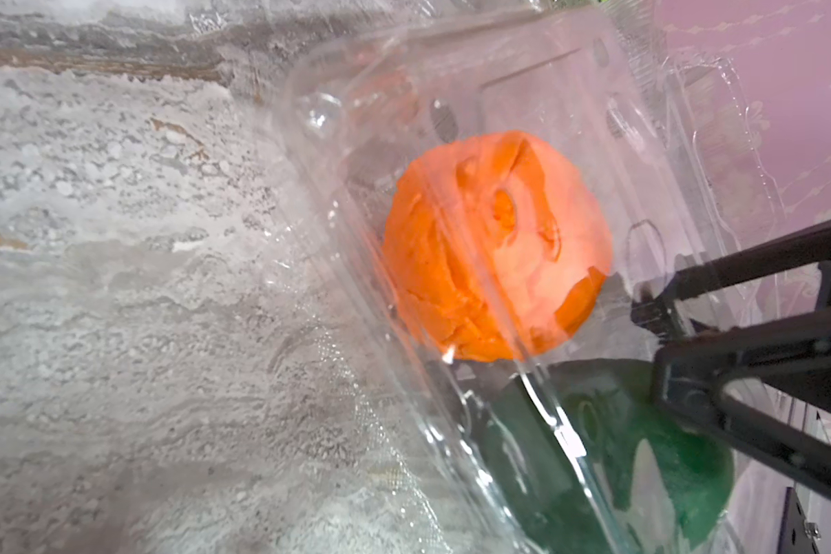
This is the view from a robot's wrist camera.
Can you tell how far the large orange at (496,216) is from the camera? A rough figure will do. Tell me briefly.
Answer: The depth of the large orange at (496,216) is 5 in.
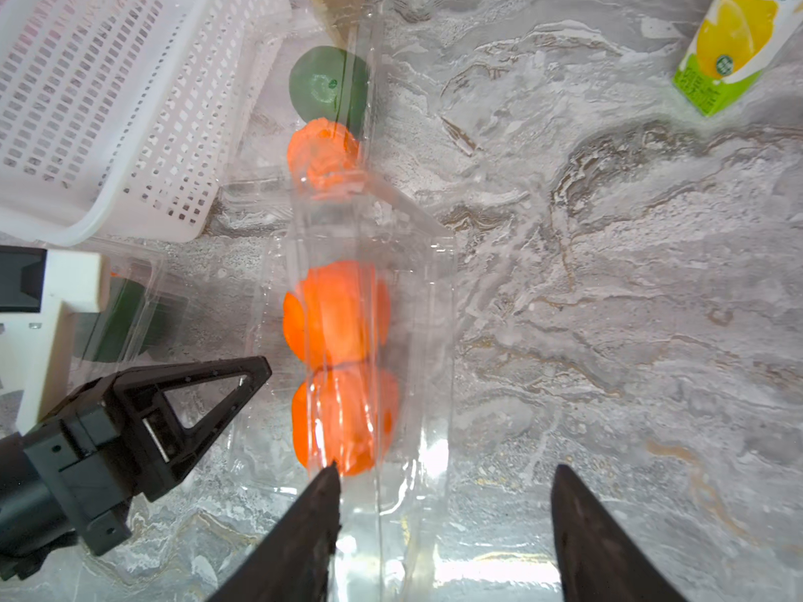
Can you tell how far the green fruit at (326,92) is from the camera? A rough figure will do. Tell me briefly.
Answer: The depth of the green fruit at (326,92) is 11 in.
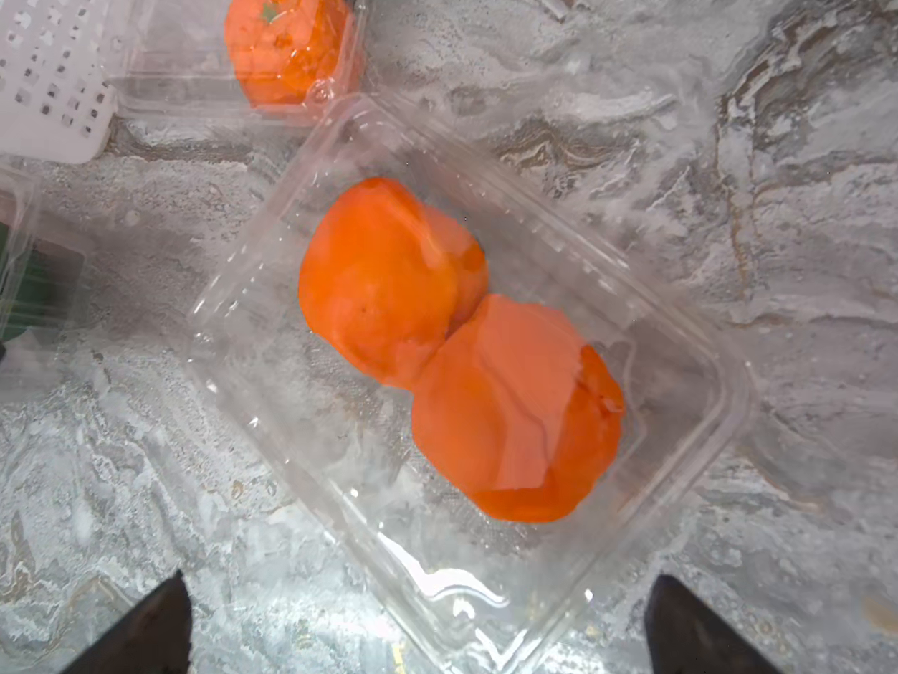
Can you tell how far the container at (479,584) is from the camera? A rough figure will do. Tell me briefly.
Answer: The depth of the container at (479,584) is 8 in.
